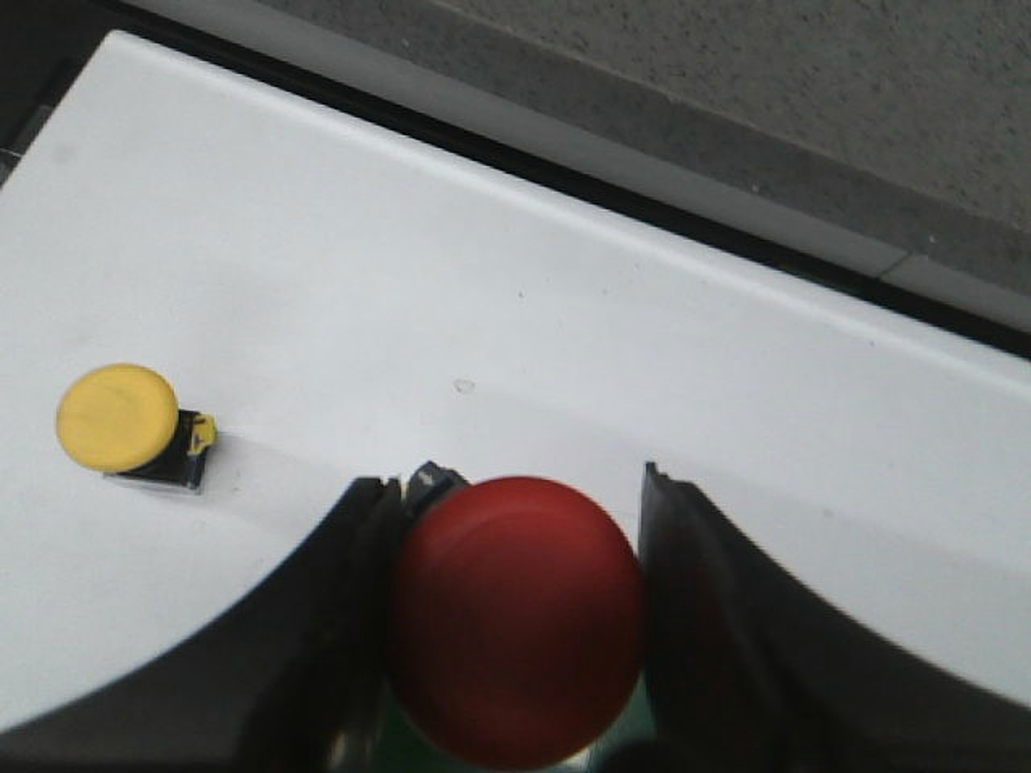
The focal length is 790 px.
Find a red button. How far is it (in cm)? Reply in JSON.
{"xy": [516, 636], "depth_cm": 10.3}
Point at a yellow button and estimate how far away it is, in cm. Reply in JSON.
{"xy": [124, 424], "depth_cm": 26.9}
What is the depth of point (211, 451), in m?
0.34
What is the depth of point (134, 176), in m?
0.38
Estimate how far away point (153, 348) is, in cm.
35.2
